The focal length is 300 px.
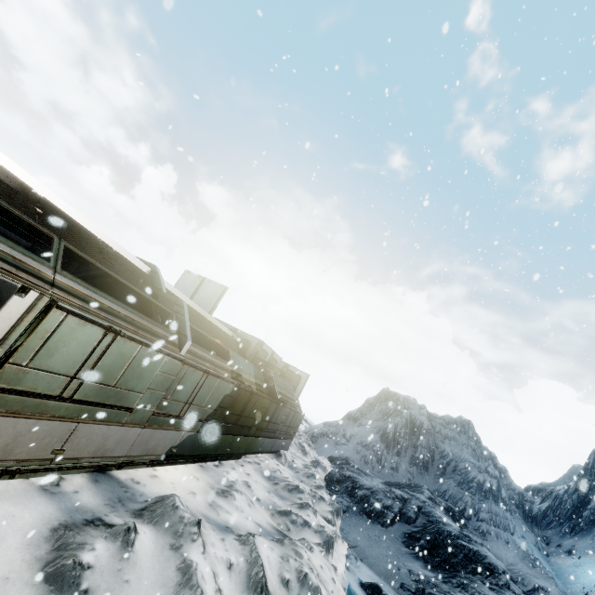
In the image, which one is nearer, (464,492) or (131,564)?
(131,564)

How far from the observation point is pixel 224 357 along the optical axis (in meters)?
15.6

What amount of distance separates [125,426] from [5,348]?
3.22 meters

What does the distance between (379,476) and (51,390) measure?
31.3 metres

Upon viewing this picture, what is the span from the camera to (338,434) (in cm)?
3356

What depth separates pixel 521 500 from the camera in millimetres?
32562

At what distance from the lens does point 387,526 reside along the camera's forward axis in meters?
15.5

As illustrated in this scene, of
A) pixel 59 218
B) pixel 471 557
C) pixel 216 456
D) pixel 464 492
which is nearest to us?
pixel 59 218

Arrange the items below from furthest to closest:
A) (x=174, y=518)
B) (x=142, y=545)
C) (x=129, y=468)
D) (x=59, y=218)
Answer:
(x=129, y=468) > (x=59, y=218) > (x=174, y=518) > (x=142, y=545)

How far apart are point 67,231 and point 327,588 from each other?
35.1 ft

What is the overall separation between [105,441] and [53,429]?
134cm

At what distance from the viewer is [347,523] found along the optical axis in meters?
14.8

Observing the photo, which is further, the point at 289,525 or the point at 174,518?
the point at 289,525

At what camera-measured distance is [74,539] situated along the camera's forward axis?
4512 mm

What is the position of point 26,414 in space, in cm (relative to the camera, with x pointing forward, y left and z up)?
(487, 443, -191)

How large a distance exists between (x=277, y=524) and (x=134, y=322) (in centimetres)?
819

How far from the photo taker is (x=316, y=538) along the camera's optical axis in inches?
396

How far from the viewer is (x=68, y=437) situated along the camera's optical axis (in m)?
5.65

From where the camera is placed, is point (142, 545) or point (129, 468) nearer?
point (142, 545)

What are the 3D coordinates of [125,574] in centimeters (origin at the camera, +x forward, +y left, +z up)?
(448, 260, -417)

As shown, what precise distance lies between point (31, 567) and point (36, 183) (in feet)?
22.6

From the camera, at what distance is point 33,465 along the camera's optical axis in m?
5.25

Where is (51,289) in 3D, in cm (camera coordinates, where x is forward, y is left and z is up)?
(489, 404, 13)
